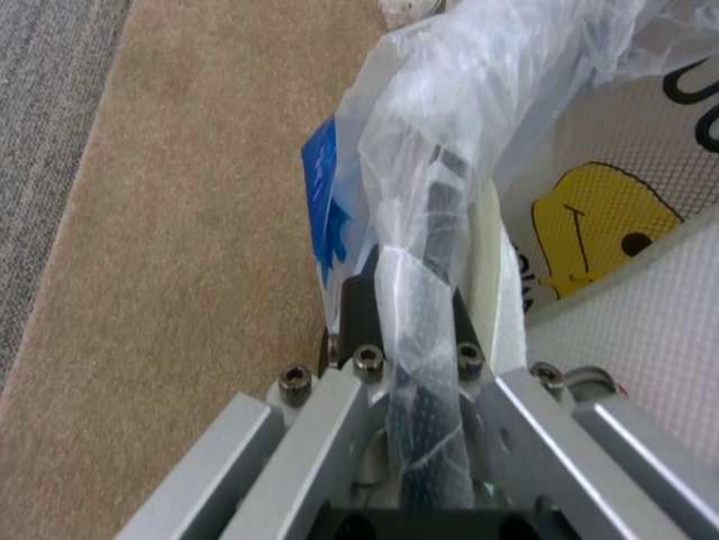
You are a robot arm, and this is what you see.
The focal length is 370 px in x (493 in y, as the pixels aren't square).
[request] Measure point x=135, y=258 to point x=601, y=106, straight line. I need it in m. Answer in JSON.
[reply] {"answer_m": 0.404}
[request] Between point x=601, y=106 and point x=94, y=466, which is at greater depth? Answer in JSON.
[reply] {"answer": "point x=94, y=466"}
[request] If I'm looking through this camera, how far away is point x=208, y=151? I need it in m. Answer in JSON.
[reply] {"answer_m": 0.427}
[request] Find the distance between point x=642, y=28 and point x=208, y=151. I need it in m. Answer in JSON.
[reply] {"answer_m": 0.408}
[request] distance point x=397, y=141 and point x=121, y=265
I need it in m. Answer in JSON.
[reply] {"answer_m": 0.364}
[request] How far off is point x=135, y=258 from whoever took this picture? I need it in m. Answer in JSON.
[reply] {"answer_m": 0.376}
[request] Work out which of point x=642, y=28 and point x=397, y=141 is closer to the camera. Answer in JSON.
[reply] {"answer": "point x=397, y=141"}
